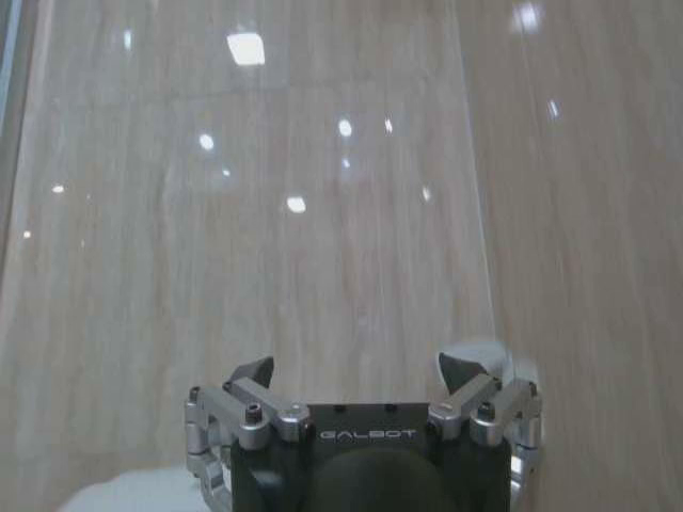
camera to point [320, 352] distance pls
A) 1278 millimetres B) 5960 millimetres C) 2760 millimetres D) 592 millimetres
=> D
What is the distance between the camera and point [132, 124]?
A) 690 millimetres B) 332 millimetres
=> A
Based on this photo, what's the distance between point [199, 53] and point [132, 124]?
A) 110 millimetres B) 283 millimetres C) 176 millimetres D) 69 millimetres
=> C
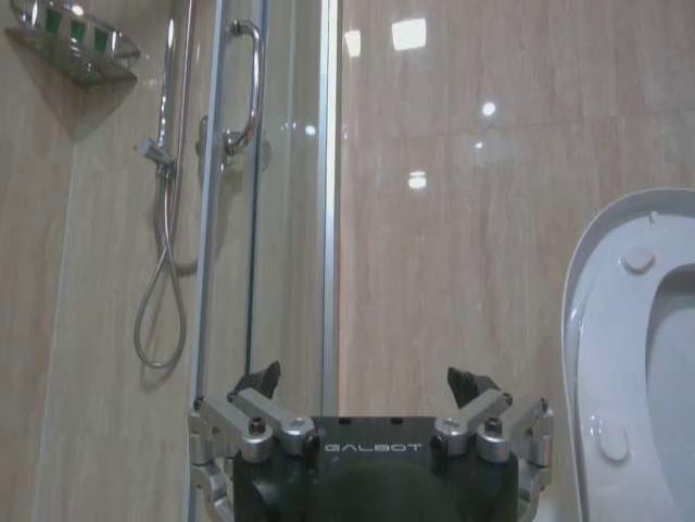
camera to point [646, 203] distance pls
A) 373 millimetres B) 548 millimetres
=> B
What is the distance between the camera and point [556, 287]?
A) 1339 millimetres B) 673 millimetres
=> B
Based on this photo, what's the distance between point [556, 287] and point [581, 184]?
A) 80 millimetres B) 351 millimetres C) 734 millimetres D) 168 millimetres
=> D
